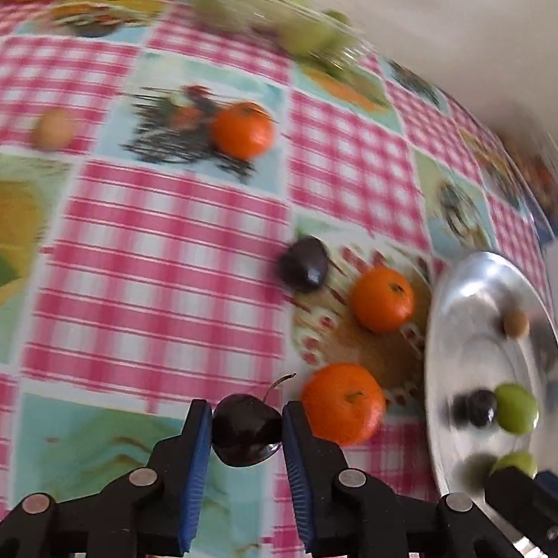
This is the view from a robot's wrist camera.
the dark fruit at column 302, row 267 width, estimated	2.8 cm
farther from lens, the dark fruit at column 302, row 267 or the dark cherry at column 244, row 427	The dark fruit
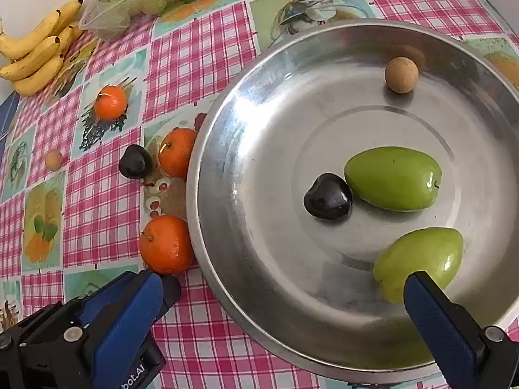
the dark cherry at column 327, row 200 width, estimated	2.7 cm
